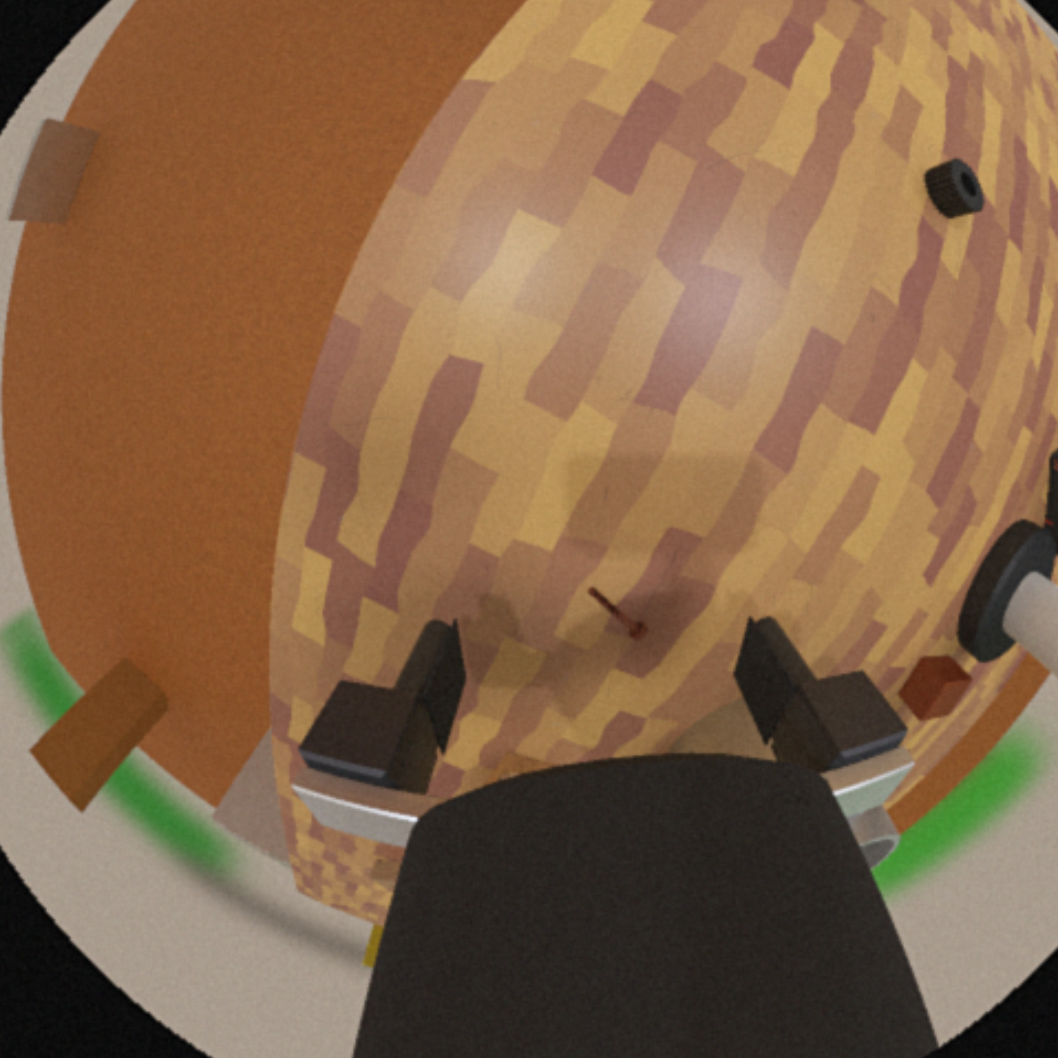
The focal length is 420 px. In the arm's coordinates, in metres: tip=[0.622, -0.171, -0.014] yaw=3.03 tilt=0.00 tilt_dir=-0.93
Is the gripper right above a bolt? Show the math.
Bolt: pixel (619, 615)
Spot straight below the gripper: (597, 582)
Gap right in the image ≈ 0.008 m
Gap up in the image ≈ -0.010 m
Image right, in the arm's axes = (cos(yaw), sin(yaw)) = (cos(3.03), sin(3.03)) = (-0.994, 0.111)
Image up, in the arm's axes = (-sin(yaw), cos(yaw)) = (-0.111, -0.994)
Move = gap right · image right + gap up · image up = 0.008 · (-0.994, 0.111) + (-0.010) · (-0.111, -0.994) = (-0.007, 0.011) m
Goal = tip + move = (0.622, -0.171) + (-0.007, 0.011) = (0.615, -0.160) m
Distance to move = √((-0.007)² + 0.011²) = 0.013 m
Lined up (within 0.02 m)? 0.013 < 0.02, so yes
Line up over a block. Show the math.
Block: pixel (935, 688)
Spot straight below the gripper: (597, 582)
Gap right in the image ≈ 0.189 m
Gap up in the image ≈ -0.067 m
Image right, in the arm's axes = (cos(yaw), sin(yaw)) = (cos(3.03), sin(3.03)) = (-0.994, 0.111)
Image up, in the arm's axes = (-sin(yaw), cos(yaw)) = (-0.111, -0.994)
Move = gap right · image right + gap up · image up = 0.189 · (-0.994, 0.111) + (-0.067) · (-0.111, -0.994) = (-0.180, 0.088) m
Goal = tip + move = (0.622, -0.171) + (-0.180, 0.088) = (0.442, -0.083) m
Distance to move = √((-0.180)² + 0.088²) = 0.200 m
Already lined up (within 0.02 m)? 0.200 ≥ 0.02, so no
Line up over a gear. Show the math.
Gear: pixel (939, 204)
Spot straight below the gripper: (597, 582)
Gap right in the image ≈ 0.144 m
Gap up in the image ≈ 0.163 m
Image right, in the arm's axes = (cos(yaw), sin(yaw)) = (cos(3.03), sin(3.03)) = (-0.994, 0.111)
Image up, in the arm's axes = (-sin(yaw), cos(yaw)) = (-0.111, -0.994)
Move = gap right · image right + gap up · image up = 0.144 · (-0.994, 0.111) + 0.163 · (-0.111, -0.994) = (-0.161, -0.146) m
Goal = tip + move = (0.622, -0.171) + (-0.161, -0.146) = (0.461, -0.317) m
Distance to move = √((-0.161)² + (-0.146)²) = 0.217 m
Already lined up (within 0.02 m)? 0.217 ≥ 0.02, so no
